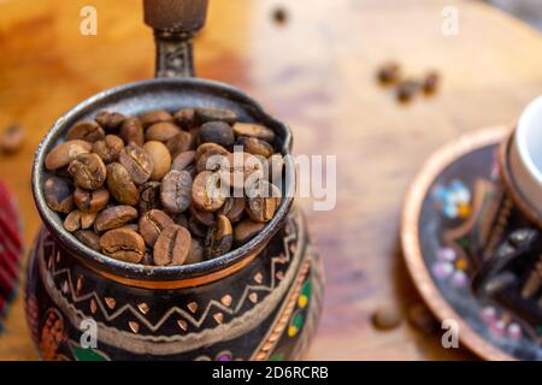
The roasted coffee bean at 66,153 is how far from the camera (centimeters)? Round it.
Approx. 25 centimeters.
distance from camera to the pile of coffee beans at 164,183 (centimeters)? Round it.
Approx. 24 centimeters.
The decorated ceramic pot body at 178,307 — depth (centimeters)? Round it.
Approx. 25 centimeters.
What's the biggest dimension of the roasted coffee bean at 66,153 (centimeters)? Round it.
Approx. 1 centimeter.
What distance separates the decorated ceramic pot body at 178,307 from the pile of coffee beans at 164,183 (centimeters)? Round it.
Approx. 3 centimeters.
